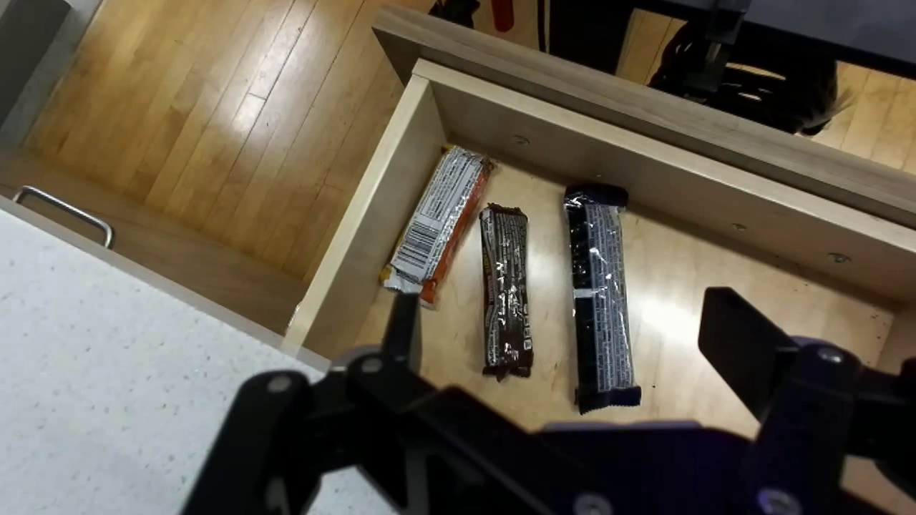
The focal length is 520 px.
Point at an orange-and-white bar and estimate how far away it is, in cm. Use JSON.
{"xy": [439, 222], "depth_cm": 38.7}
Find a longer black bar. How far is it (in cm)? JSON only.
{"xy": [604, 300], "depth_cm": 36.7}
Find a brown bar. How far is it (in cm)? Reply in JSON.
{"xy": [507, 294], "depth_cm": 36.9}
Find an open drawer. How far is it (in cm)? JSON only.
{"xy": [687, 242], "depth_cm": 38.6}
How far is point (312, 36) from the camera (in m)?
1.289
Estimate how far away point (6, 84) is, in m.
1.342
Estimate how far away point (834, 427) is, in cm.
8.3
